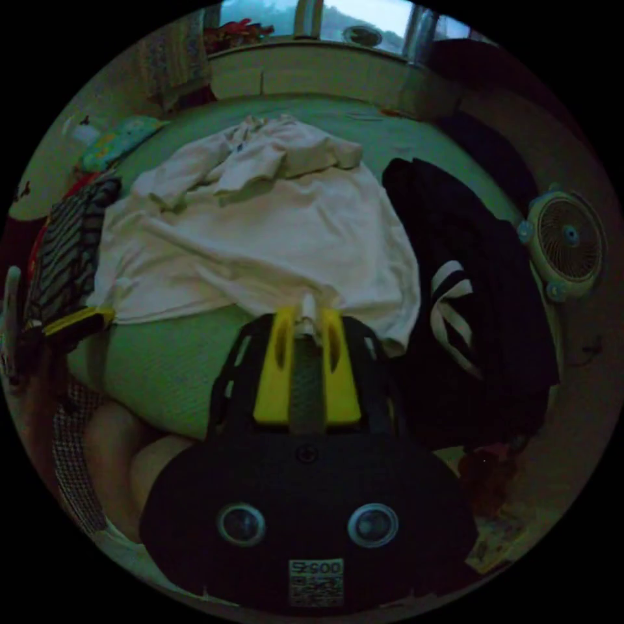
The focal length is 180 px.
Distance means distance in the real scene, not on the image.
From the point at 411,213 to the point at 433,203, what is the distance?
0.03 m

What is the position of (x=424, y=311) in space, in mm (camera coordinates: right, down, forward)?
(117, -6, 172)

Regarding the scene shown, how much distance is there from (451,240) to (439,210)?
48 millimetres

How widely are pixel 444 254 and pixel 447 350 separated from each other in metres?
0.10

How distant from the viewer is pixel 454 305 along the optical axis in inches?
6.02

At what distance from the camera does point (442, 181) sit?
0.19 meters

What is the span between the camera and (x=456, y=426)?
18.1cm

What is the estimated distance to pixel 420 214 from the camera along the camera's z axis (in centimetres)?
18.7

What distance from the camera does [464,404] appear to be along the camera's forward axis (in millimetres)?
174

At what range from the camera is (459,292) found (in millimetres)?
146

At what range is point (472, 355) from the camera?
153mm

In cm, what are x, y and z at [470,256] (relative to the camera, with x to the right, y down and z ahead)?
(17.2, -6.6, 14.7)

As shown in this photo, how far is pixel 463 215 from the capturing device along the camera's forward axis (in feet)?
0.53

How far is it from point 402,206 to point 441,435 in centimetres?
32.7

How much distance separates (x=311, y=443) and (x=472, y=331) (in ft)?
0.64

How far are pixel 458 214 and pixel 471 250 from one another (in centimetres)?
5.5

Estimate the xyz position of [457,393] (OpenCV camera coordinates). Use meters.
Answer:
(0.182, 0.096, 0.174)

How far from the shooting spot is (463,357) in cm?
16.0
